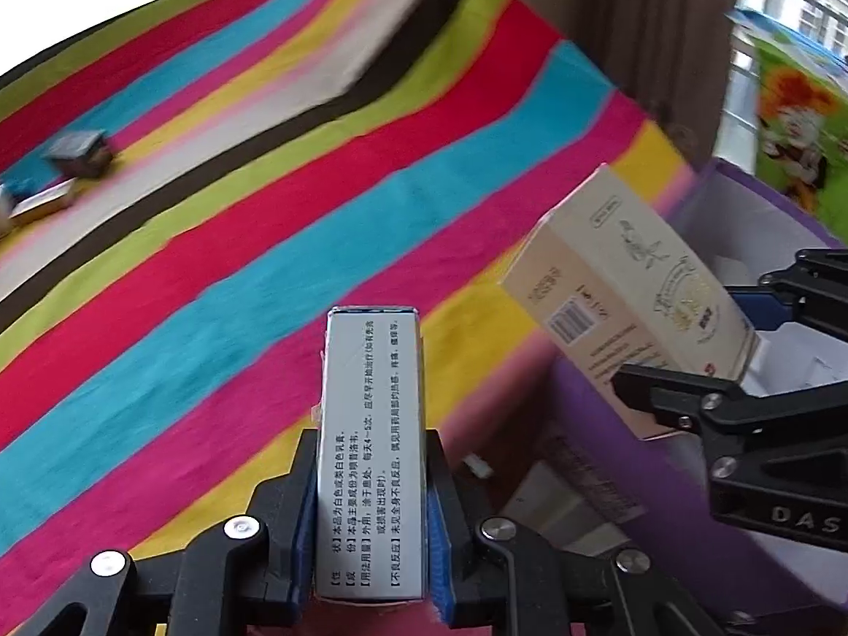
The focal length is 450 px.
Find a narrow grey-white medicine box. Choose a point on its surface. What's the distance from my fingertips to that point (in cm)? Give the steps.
Where the fingertips would meet: pixel (366, 436), depth ≈ 13.1 cm
Narrow grey-white medicine box: pixel (371, 447), depth ≈ 9.7 cm
Ahead = object depth − fingertip depth = 9.7 − 13.1 = -3.4 cm
Right of the fingertips ≈ 0.1 cm
Down from the fingertips ≈ -0.6 cm
Straight-line distance = √(ahead² + right² + down²) = √((-3.4)² + 0.1² + (-0.6)²) = 3.5 cm
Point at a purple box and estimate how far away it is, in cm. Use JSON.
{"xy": [684, 507], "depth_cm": 15.8}
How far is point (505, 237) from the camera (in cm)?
26.0
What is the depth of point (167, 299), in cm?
25.7
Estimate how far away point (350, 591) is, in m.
0.080
